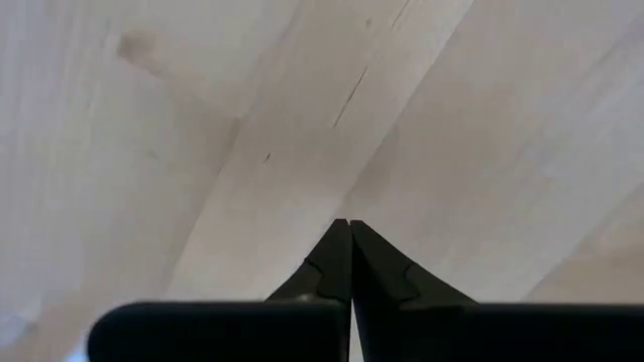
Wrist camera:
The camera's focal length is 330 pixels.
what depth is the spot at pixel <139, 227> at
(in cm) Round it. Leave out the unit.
14
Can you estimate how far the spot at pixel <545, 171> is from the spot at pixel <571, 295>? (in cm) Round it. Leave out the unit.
6
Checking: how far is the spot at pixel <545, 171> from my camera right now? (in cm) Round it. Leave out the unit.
12
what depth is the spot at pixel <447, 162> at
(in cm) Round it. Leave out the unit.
12
